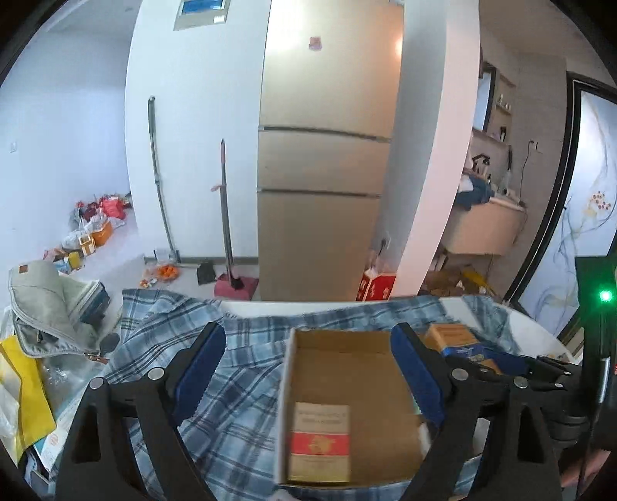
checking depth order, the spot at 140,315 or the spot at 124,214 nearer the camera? the spot at 140,315
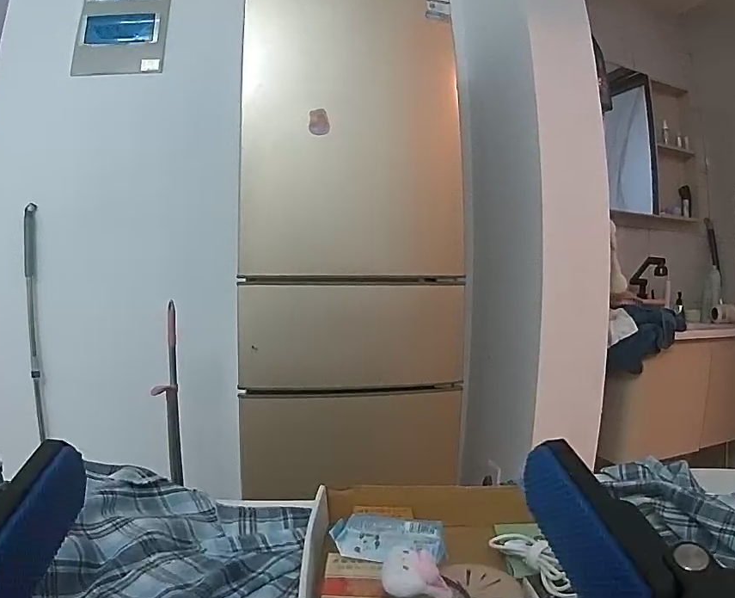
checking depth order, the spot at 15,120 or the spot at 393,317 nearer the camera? the spot at 393,317
